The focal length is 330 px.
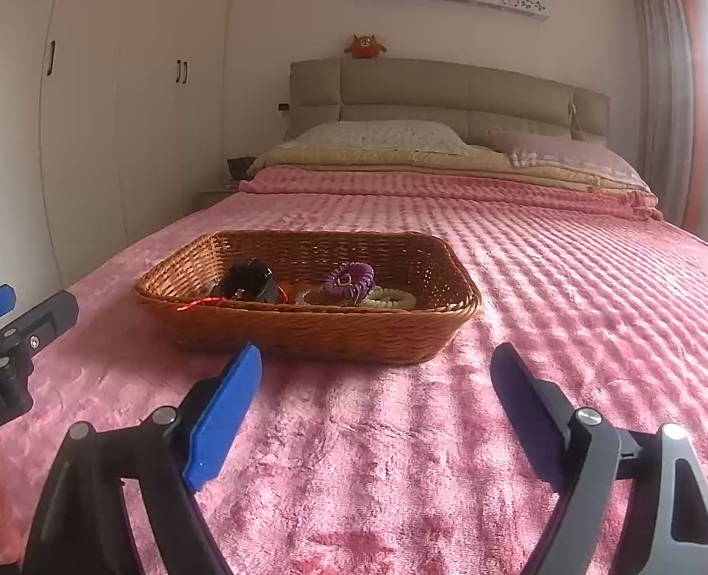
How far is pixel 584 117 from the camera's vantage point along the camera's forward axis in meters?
1.410

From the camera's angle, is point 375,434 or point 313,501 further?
point 375,434

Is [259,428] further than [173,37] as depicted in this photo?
No

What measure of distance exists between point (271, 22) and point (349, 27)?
0.499 m

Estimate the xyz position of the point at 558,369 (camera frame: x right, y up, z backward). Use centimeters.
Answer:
(17.5, -7.5, -24.5)

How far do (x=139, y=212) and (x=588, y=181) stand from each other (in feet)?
6.370

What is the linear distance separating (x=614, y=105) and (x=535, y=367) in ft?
7.525

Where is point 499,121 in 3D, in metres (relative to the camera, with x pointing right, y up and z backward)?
(0.760, 0.869, -1.485)

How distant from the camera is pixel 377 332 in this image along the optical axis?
9.11 inches

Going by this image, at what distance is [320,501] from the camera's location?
15.7cm

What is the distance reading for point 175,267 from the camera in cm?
30.7

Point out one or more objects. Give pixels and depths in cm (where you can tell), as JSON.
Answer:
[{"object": "pale beaded bracelet", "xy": [391, 298]}, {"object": "black watch", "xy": [250, 282], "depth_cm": 30.2}, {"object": "red cord", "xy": [203, 301]}, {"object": "pink bedspread", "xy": [597, 301], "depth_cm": 34.7}, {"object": "wicker basket", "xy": [304, 328], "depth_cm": 23.0}, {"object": "purple coil bracelet", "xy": [351, 279]}]

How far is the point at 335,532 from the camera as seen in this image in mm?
139

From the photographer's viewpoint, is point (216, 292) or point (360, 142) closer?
point (216, 292)

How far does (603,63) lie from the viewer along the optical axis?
1.323 metres

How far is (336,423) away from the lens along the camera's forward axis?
0.211 metres

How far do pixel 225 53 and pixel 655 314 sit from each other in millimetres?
2353

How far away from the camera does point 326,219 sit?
0.689 meters
